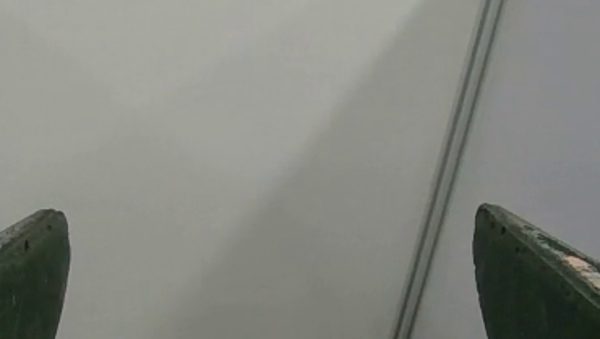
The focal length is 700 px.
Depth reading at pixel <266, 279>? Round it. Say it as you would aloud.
One hundred four centimetres.
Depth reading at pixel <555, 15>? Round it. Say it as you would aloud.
One hundred two centimetres.
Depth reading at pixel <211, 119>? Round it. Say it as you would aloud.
Eighty-nine centimetres.
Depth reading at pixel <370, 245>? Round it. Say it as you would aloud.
One hundred fifteen centimetres.
